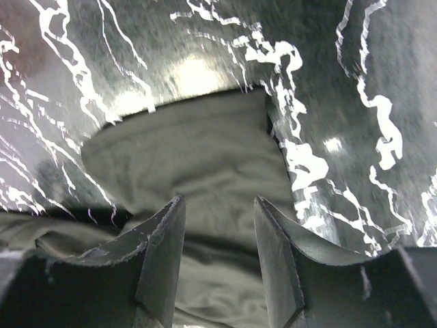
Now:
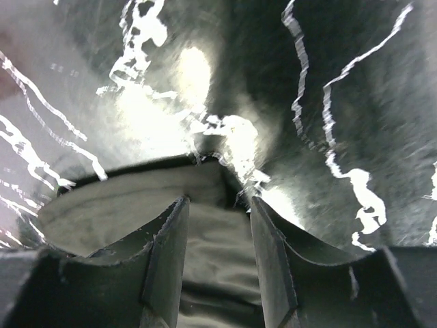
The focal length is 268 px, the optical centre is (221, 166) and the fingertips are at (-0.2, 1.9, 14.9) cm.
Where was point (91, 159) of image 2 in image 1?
[145, 90]
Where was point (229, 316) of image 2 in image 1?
[246, 267]
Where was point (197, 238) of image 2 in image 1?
[230, 172]
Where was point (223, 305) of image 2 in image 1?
[240, 257]
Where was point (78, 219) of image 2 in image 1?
[119, 154]
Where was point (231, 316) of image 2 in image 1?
[247, 266]
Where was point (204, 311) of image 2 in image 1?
[222, 261]
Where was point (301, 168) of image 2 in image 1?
[334, 96]
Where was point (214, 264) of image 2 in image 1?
[240, 208]
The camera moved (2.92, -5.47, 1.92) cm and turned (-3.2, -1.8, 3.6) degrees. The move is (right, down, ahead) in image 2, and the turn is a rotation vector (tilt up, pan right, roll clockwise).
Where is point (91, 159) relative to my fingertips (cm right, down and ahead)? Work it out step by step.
Same point in image 1: (145, 90)
Lens distortion: small
Without the rotation = (145, 90) rotated by (3.2, 1.8, -3.6) degrees = (148, 79)
Disparity in y = 79 - 159 = -80 px
Pixels from centre = 79 - 166 = -87 px
Depth = (focal length × move down - pixels from centre × move ahead) / disparity = (268 × (-5.47) - (-87) × 1.92) / (-80) = (-1465.96 - (-167.04)) / (-80) = -1298.92 / (-80) = 16.2 cm
Right of the camera = (x - centre x) × depth / focal length = (91 - 221) × 16.2 / 268 = -7.9 cm
Down from the camera = (y - centre y) × depth / focal length = (159 - 166) × 16.2 / 268 = -0.4 cm
Offset = (right, down, depth) - fingertips = (-7.9, -0.4, 16.2) - (-0.2, 1.9, 14.9) = (-7.7, -2.3, 1.3) cm
Would closing now pinch that exact spot? no
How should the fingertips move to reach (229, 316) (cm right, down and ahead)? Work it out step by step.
Same point in image 1: (246, 267)
Lens distortion: small
Without the rotation = (246, 267) rotated by (3.2, 1.8, -3.6) degrees = (260, 249)
Disparity in y = 249 - 316 = -67 px
Pixels from centre = 249 - 166 = 83 px
Depth = (focal length × move down - pixels from centre × move ahead) / disparity = (268 × (-5.47) - 83 × 1.92) / (-67) = (-1465.96 - 159.36) / (-67) = -1625.32 / (-67) = 24.3 cm
Right of the camera = (x - centre x) × depth / focal length = (229 - 221) × 24.3 / 268 = 0.7 cm
Down from the camera = (y - centre y) × depth / focal length = (316 - 166) × 24.3 / 268 = 13.6 cm
Offset = (right, down, depth) - fingertips = (0.7, 13.6, 24.3) - (-0.2, 1.9, 14.9) = (0.9, 11.7, 9.4) cm
Would closing now pinch that exact spot? no
